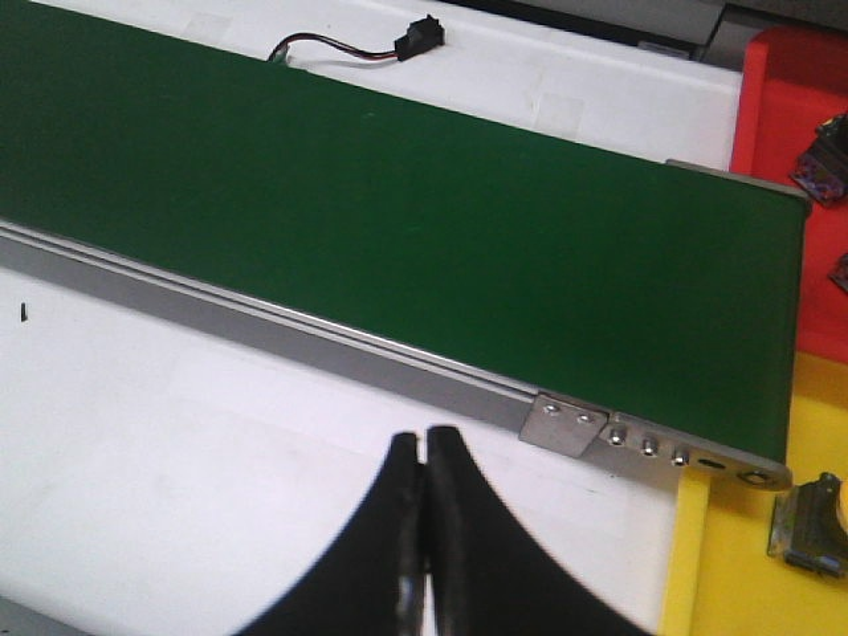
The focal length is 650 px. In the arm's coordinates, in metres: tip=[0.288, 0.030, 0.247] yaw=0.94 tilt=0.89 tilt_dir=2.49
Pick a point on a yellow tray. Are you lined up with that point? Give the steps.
Yellow tray: pixel (729, 588)
Going straight down, the gripper lands at: (426, 597)
Error right in the image: about 0.150 m
Error up in the image: about 0.010 m
Image right, in the arm's axes = (cos(yaw), sin(yaw)) = (cos(0.94), sin(0.94)) = (0.590, 0.808)
Image up, in the arm's axes = (-sin(yaw), cos(yaw)) = (-0.808, 0.590)
Move = error right * image right + error up * image up = 0.150 * (0.590, 0.808) + 0.010 * (-0.808, 0.590) = (0.080, 0.127) m
Goal = tip + move = (0.288, 0.030) + (0.080, 0.127) = (0.368, 0.157) m
Distance to move = sqrt(0.080^2 + 0.127^2) = 0.150 m
Lined up (within 0.02 m)? 0.150 >= 0.02, so no
